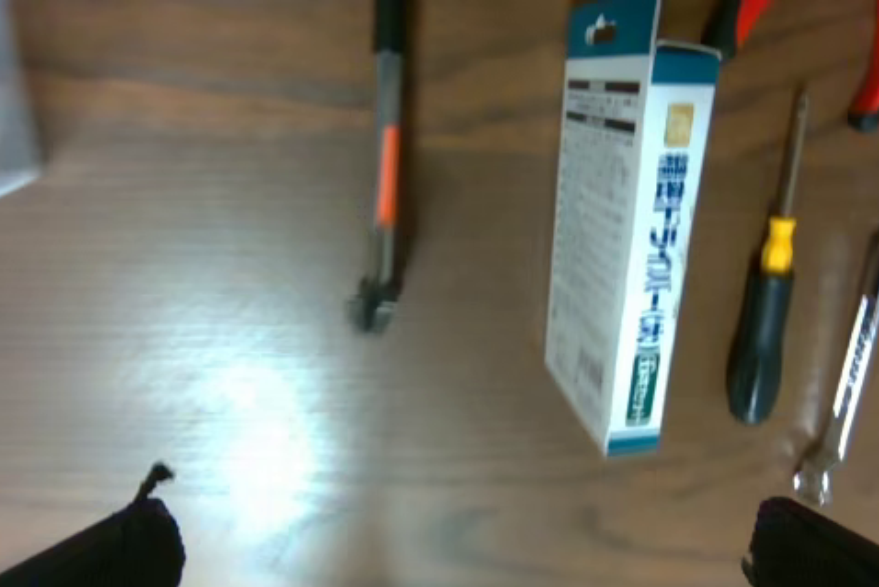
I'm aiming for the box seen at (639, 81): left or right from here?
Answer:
Right
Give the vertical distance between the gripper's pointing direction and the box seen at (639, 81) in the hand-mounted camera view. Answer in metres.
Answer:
0.065 m up
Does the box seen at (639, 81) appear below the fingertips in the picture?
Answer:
No
